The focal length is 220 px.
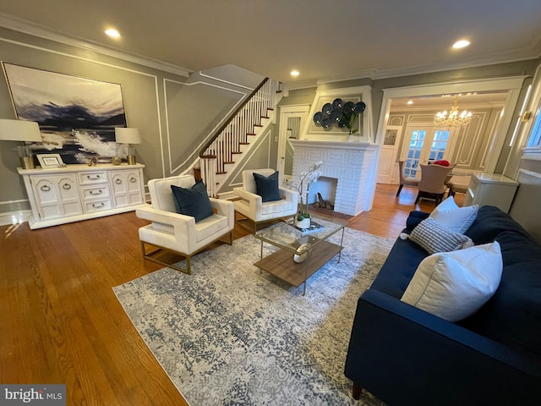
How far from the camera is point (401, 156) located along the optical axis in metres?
7.31

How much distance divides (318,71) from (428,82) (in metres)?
1.82

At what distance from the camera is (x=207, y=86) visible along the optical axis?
188 inches

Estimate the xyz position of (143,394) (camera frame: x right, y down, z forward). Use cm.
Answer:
(-69, 103, 117)

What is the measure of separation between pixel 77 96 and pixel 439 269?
4.76m

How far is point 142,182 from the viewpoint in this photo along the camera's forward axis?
3.88 m

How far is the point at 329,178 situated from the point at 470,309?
4.00 meters

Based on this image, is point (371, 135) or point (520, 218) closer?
point (520, 218)

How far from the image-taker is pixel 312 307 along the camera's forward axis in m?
1.85

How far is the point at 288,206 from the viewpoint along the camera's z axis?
3398mm

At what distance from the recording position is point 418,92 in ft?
11.9

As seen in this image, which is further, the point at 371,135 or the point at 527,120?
the point at 371,135

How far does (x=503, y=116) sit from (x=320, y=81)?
2.97 meters

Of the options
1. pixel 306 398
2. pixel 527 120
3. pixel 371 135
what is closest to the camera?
pixel 306 398

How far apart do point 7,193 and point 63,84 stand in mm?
1733

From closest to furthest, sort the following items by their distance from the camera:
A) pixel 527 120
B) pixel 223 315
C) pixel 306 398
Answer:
pixel 306 398, pixel 223 315, pixel 527 120

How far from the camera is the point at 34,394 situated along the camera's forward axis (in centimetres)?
116

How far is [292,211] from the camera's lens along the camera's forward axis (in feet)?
11.3

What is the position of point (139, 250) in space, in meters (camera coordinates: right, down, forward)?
(-1.57, 0.57, 2.60)

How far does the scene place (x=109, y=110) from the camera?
11.9 feet

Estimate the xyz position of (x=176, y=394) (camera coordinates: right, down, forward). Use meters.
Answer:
(-0.51, 1.04, 1.18)

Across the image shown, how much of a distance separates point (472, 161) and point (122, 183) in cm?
886

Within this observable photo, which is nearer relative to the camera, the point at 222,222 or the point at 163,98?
the point at 222,222
